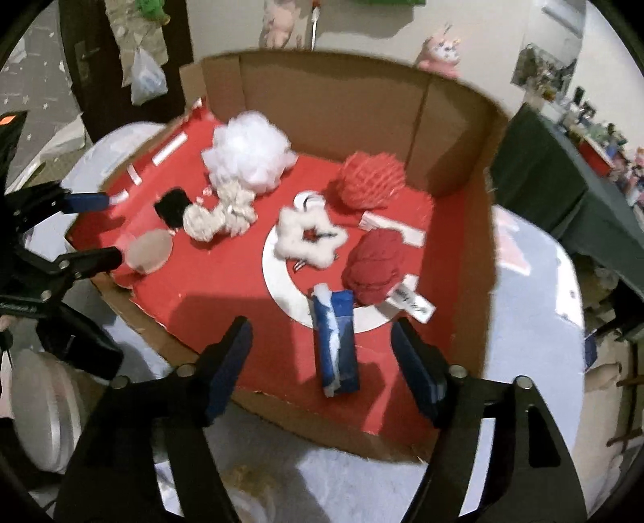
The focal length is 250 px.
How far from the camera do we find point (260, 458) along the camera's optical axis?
126mm

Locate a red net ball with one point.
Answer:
(370, 179)

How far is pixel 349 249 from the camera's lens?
0.22 m

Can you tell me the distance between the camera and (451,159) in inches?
8.60

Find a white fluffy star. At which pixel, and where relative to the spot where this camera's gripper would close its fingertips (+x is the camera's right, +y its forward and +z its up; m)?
(307, 237), offset (-0.012, 0.087, 0.053)

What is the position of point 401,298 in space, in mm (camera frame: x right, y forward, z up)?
(55, 160, -28)

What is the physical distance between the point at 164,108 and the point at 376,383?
5.379 ft

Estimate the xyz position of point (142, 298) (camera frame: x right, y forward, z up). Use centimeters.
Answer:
(-15.4, 17.4, -3.6)

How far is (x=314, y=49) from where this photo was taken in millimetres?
183

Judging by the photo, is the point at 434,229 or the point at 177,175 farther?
the point at 177,175

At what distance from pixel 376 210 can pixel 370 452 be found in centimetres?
21.5

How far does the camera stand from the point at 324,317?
0.17m

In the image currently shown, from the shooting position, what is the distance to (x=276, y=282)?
0.20 m

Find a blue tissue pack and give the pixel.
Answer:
[336, 342]

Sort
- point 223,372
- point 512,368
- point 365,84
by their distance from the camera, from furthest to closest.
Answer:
point 365,84 > point 512,368 > point 223,372

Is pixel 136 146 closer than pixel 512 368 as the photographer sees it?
No

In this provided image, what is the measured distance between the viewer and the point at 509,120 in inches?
5.36

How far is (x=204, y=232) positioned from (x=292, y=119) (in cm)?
17.5

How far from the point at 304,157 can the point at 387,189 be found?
0.13 m

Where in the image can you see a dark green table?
(564, 193)

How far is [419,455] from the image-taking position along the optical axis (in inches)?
3.95

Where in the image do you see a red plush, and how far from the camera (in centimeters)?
[376, 264], 17.5 centimeters
